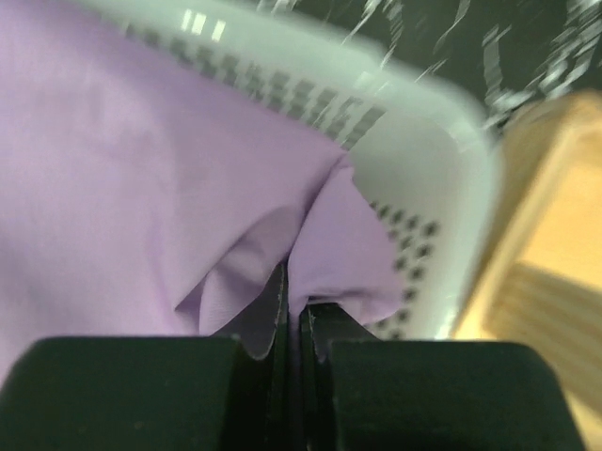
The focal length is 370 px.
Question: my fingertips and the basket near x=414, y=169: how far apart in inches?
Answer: 2.7 inches, roughly.

